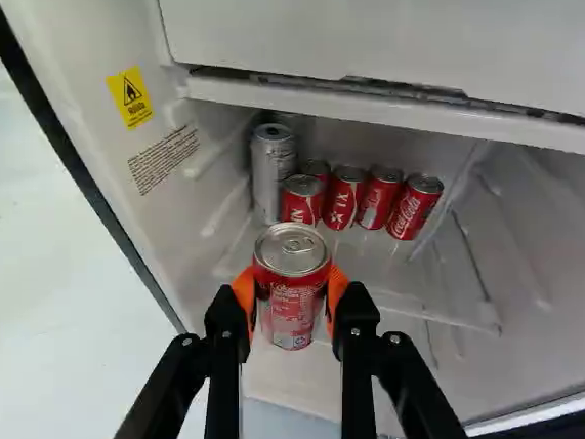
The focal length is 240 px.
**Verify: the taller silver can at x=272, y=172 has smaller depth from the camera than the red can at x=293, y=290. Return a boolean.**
False

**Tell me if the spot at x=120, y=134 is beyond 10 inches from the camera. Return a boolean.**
False

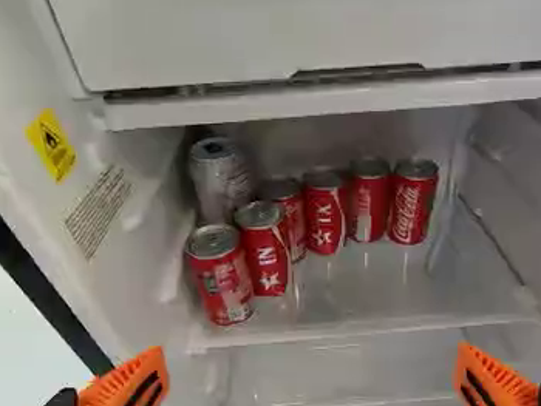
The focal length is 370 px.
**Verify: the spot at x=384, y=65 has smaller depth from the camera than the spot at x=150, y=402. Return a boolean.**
False

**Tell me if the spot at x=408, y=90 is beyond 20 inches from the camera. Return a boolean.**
False

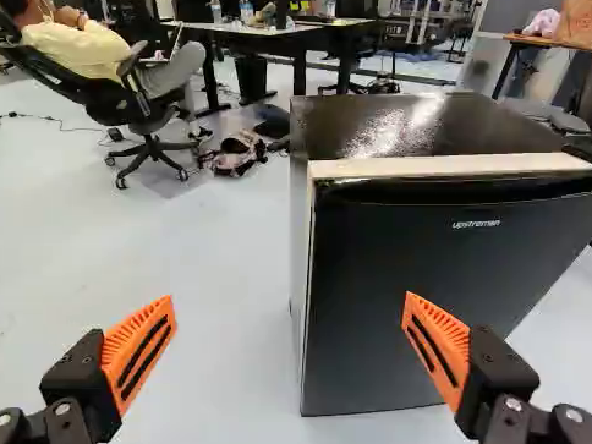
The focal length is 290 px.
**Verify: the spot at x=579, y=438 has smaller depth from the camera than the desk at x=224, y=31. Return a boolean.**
True

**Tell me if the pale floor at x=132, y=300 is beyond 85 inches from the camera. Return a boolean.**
False

